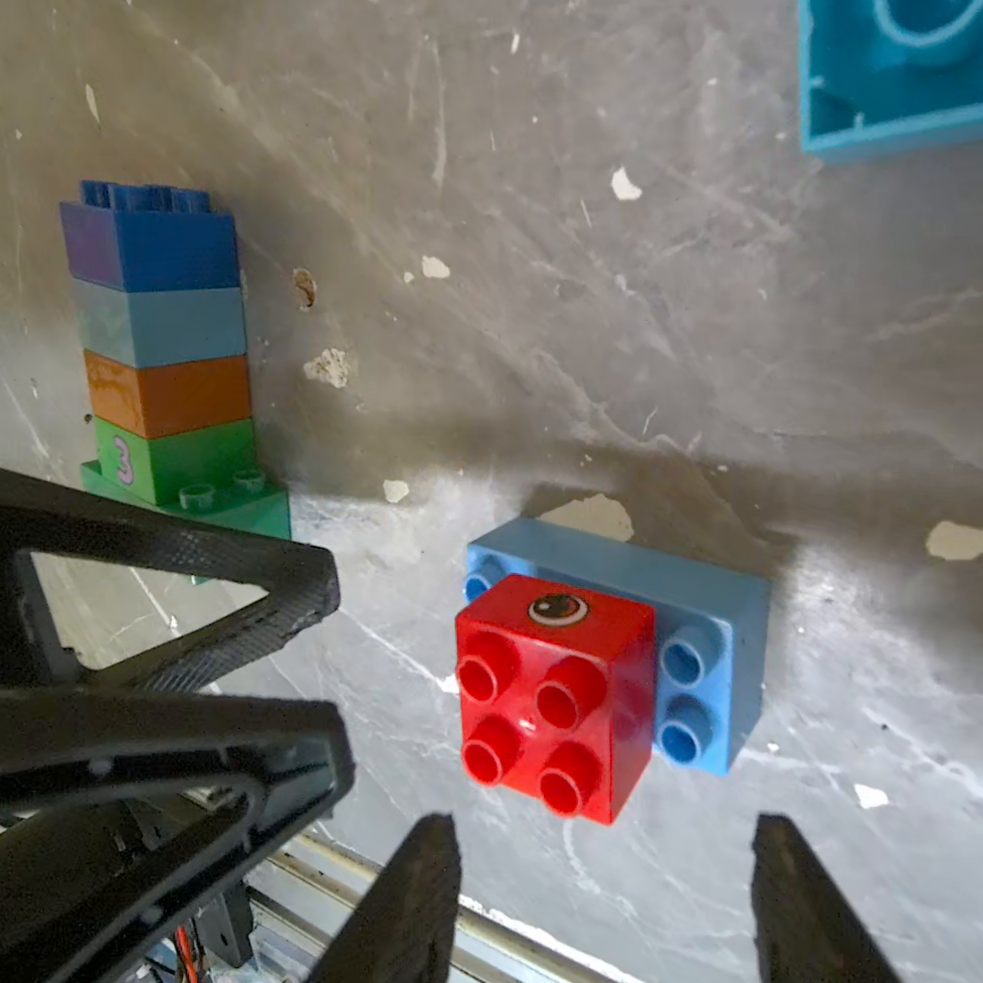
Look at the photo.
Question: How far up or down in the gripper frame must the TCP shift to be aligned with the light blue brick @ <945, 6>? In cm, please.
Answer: Up 9.8 centimetres

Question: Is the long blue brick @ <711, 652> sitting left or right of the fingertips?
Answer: Right

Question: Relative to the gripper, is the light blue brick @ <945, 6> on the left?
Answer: Nope

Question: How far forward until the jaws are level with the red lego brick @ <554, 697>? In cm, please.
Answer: 2.6 centimetres

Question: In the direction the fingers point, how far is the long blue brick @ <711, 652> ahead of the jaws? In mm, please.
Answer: 32 millimetres

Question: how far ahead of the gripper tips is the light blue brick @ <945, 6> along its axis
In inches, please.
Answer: 1.5 inches

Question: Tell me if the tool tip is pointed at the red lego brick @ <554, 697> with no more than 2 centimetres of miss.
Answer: Yep

